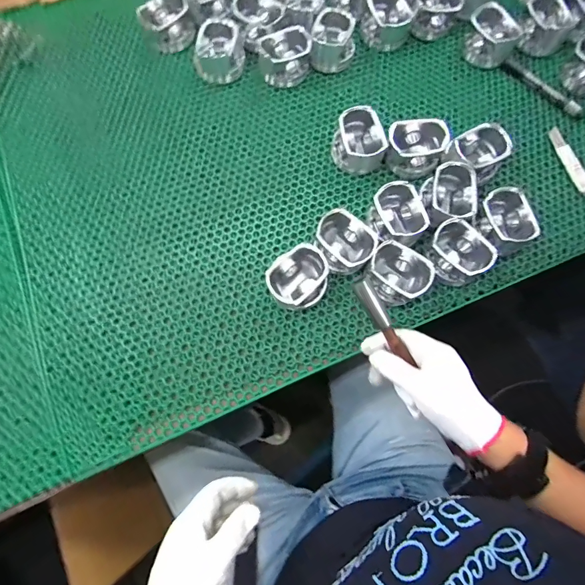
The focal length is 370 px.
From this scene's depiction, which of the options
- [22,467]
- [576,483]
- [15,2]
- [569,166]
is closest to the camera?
[576,483]

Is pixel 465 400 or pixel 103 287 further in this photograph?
pixel 103 287

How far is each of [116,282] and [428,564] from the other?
1.464ft

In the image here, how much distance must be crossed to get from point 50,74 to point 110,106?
0.119 meters

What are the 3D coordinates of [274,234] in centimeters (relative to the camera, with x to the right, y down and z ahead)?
(-2.4, -7.9, 50.7)

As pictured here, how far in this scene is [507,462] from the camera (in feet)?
1.153

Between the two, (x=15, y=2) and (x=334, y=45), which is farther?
(x=15, y=2)

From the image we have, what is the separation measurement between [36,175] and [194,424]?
1.353 feet

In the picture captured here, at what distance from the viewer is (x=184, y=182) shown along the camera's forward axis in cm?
52.8

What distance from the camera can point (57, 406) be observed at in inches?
17.46

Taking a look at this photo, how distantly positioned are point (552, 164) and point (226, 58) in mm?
497

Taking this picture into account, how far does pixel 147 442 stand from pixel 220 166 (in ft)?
1.244

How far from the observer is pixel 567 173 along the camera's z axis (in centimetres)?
52.8

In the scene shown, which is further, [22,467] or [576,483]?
[22,467]

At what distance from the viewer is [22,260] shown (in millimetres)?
493

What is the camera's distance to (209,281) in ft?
1.601

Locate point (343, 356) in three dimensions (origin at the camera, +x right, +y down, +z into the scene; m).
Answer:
(0.064, 0.081, 0.466)

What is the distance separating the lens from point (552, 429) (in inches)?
24.87

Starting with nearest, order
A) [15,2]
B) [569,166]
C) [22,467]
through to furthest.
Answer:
[22,467] → [569,166] → [15,2]

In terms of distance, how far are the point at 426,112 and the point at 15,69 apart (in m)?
0.636

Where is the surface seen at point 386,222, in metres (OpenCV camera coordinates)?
(0.118, -0.088, 0.465)

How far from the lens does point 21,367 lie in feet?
1.498

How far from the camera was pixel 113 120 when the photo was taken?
1.833 ft
